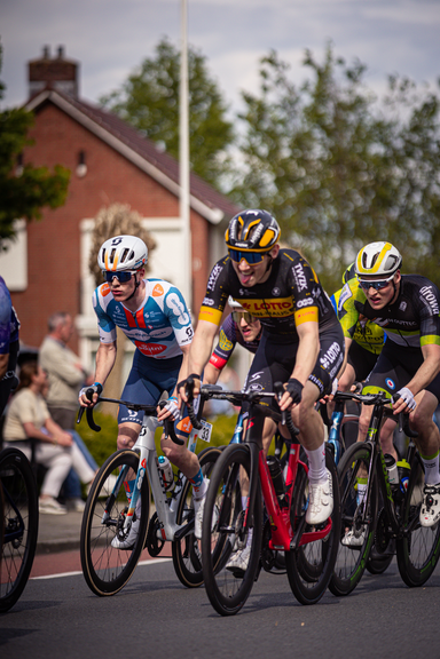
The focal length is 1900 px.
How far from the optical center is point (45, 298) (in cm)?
6944

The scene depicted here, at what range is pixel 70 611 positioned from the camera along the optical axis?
11.7 metres

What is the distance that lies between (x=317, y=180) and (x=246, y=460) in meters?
49.2

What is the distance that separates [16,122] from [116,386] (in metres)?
14.2

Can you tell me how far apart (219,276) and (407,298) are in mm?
2553

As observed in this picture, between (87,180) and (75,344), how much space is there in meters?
6.04

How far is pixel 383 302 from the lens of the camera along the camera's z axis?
544 inches

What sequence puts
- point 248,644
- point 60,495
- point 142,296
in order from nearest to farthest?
point 248,644 < point 142,296 < point 60,495

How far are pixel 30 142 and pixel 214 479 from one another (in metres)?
32.7

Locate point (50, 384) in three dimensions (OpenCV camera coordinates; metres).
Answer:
(-2.20, 0.72, 24.73)

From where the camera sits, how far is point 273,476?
11.7 m

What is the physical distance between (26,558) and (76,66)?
65821 millimetres

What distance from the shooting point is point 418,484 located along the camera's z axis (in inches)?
577

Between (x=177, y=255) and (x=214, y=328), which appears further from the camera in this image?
(x=177, y=255)

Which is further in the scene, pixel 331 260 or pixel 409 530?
pixel 331 260

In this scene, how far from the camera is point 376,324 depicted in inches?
623

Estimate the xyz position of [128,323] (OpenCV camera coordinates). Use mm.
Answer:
(-663, -46, 13820)

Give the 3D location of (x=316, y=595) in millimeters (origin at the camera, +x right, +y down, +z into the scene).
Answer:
(623, 1715, 12227)

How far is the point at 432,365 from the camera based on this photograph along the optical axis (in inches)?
528

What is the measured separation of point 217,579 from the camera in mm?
10852

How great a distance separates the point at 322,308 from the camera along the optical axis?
12.3 m

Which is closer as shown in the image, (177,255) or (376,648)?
(376,648)

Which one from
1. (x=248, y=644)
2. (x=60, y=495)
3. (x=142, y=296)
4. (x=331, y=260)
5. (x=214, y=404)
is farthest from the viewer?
(x=331, y=260)
